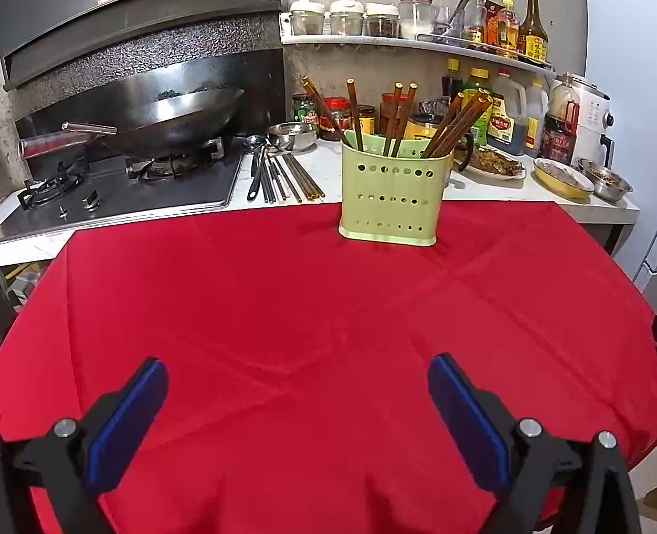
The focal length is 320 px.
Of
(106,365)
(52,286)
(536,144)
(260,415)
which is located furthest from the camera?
(536,144)

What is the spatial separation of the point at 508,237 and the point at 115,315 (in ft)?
1.90

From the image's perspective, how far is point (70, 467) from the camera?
0.145ft

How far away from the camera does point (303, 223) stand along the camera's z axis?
1.590 feet

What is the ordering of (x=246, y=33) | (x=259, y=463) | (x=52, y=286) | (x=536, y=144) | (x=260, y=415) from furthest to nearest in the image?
(x=536, y=144), (x=246, y=33), (x=52, y=286), (x=260, y=415), (x=259, y=463)

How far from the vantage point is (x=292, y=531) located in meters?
0.17

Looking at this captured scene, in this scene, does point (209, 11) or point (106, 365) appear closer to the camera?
point (106, 365)

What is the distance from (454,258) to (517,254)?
11.4cm

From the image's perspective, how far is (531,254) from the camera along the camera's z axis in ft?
1.42

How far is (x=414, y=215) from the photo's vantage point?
1.375ft

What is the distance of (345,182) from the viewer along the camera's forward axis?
1.345 ft

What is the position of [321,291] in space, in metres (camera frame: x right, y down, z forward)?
(-0.008, 0.028, 0.371)

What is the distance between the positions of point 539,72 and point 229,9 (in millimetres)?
864

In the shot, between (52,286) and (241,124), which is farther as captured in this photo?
(241,124)

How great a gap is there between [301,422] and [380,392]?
0.246ft

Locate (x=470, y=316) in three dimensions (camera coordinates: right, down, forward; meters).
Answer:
(0.163, 0.055, 0.341)

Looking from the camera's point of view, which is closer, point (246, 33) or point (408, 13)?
point (408, 13)

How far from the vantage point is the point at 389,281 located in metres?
0.39

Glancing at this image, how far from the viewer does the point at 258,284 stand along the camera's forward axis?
0.38 m

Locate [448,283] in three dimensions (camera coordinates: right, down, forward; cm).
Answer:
(15.0, 2.0, 38.3)

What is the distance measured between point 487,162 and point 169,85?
0.84 meters

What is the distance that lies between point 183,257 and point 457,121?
0.39 m

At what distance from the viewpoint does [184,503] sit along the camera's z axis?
0.18 m
